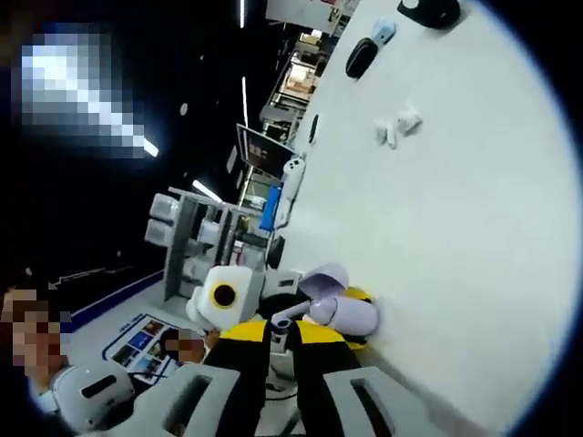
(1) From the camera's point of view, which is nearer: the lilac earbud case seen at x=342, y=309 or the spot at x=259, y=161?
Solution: lilac earbud case seen at x=342, y=309
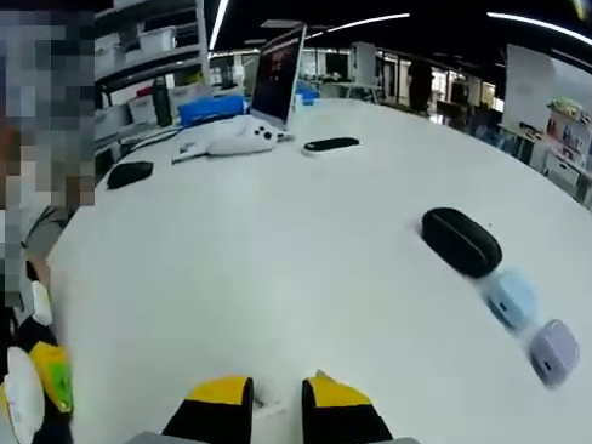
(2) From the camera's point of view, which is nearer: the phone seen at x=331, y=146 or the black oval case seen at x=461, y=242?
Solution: black oval case
